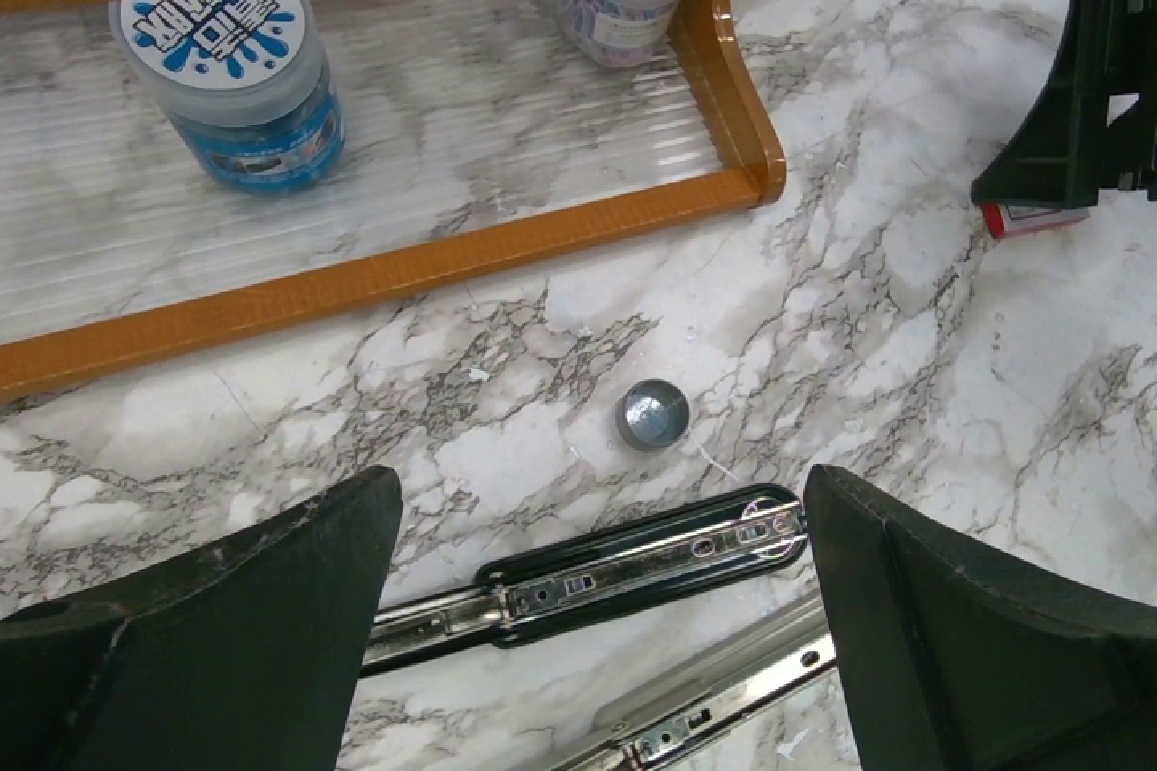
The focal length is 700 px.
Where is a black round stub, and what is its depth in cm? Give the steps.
Position in the image: (654, 408)
Endpoints: (626, 441), (678, 389)
Apparent size = sqrt((678 - 626)**2 + (441 - 389)**2) = 74 px
True size ~ 3.5 cm
Distance = focal length * true size / apparent size = 700 * 3.5 / 74 = 33.1 cm
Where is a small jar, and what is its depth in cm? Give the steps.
Position in the image: (630, 39)
Endpoints: (564, 33), (664, 33)
Apparent size = 664 - 564 = 100 px
True size ~ 5.0 cm
Distance = focal length * true size / apparent size = 700 * 5.0 / 100 = 35.0 cm
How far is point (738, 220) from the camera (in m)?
0.375
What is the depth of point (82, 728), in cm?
6.2
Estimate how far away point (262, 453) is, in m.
0.293
